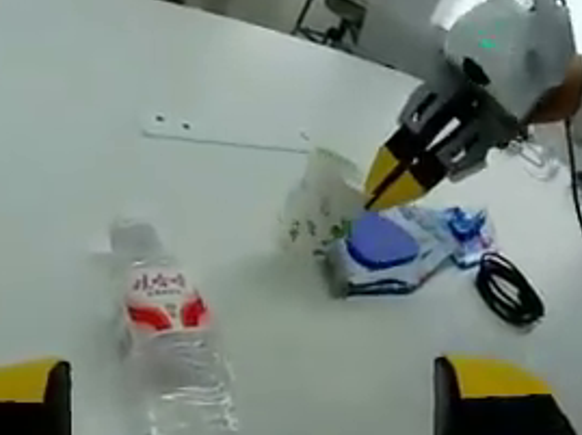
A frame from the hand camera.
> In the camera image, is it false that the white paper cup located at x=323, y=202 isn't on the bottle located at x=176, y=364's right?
yes
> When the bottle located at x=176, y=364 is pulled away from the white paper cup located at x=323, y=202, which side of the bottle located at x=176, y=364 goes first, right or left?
left
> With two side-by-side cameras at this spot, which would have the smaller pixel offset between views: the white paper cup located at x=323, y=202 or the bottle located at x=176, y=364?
the white paper cup
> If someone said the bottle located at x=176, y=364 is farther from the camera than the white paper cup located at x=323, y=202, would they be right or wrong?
wrong
